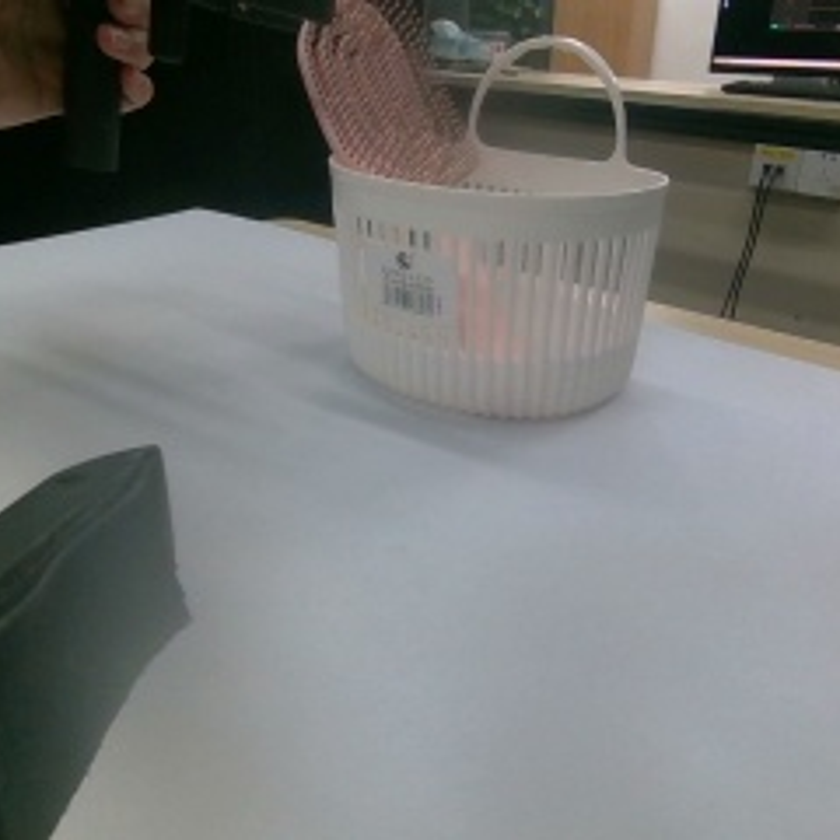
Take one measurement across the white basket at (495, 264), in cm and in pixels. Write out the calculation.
True span ≈ 14.2 cm
Edge pixels: (337, 227), (659, 227)
Span in the image = 659 − 337 = 322 px
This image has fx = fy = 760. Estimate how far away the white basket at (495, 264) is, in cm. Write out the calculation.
Distance = focal length × true span / span in the image = 760 × 14.2 / 322 = 33.5 cm
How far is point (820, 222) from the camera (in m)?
1.39
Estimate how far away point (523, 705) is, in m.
0.20
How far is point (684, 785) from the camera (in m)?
0.18
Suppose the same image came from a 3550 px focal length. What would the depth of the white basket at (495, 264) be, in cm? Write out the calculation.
Distance = focal length × true span / span in the image = 3550 × 14.2 / 322 = 156.6 cm
